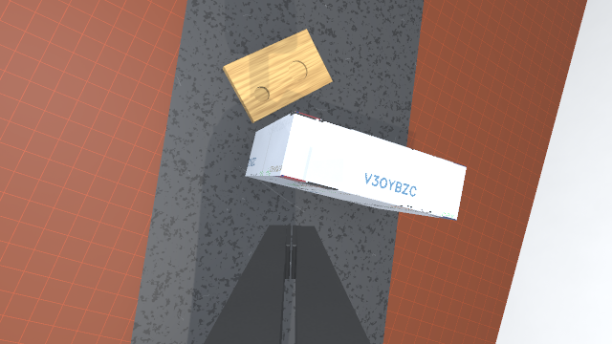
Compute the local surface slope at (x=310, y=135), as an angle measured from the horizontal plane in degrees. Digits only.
0
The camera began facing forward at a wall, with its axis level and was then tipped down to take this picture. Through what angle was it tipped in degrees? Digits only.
69
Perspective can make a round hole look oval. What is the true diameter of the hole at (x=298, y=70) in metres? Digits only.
0.02
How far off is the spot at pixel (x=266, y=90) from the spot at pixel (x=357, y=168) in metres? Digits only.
0.14
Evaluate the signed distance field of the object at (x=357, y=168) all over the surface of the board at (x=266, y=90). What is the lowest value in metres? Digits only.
0.01
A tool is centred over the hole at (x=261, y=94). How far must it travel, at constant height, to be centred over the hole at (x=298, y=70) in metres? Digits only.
0.04
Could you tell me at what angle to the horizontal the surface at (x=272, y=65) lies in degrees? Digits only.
0
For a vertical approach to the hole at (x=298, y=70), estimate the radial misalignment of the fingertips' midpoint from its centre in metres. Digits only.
0.15
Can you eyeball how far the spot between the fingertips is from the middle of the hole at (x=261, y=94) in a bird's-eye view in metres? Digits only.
0.11
